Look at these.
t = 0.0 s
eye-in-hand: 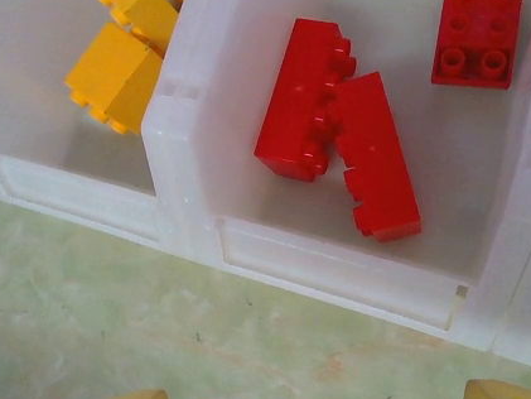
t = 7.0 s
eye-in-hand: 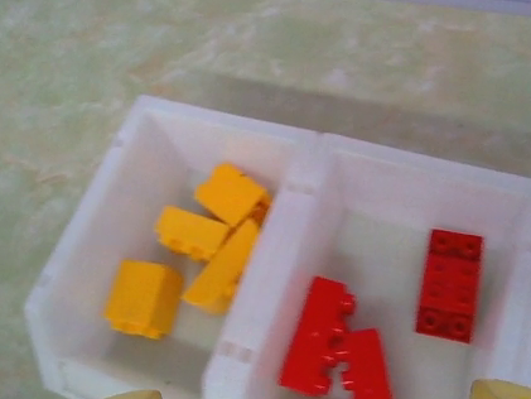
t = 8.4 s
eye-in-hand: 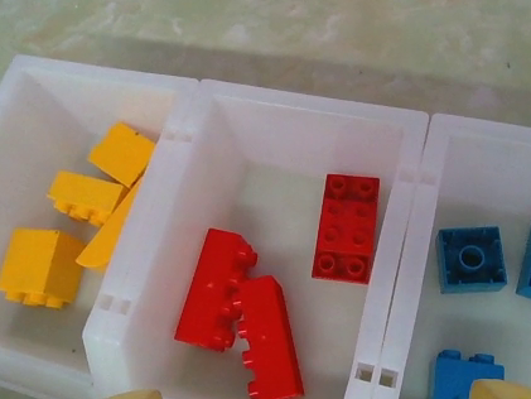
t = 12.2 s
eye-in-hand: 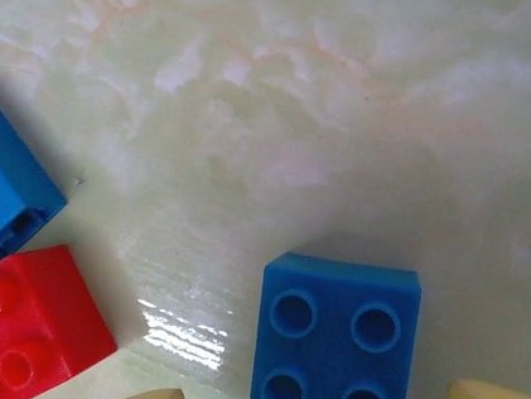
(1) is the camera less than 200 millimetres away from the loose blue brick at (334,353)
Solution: yep
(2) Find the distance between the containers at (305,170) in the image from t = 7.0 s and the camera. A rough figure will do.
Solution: 263 millimetres
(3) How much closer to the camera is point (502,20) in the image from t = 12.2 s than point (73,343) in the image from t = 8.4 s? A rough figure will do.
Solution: 205 millimetres
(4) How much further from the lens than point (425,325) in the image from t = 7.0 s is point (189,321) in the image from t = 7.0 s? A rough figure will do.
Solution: 60 millimetres
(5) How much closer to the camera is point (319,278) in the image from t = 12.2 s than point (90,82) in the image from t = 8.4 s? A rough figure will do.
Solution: 192 millimetres
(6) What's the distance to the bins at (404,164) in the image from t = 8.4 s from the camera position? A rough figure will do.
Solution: 224 millimetres
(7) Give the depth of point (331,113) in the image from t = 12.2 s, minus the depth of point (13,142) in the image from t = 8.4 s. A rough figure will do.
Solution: -186 millimetres
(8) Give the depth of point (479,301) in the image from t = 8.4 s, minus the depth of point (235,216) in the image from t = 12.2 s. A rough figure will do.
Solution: 142 millimetres
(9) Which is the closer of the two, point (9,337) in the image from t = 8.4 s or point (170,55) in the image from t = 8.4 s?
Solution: point (9,337) in the image from t = 8.4 s
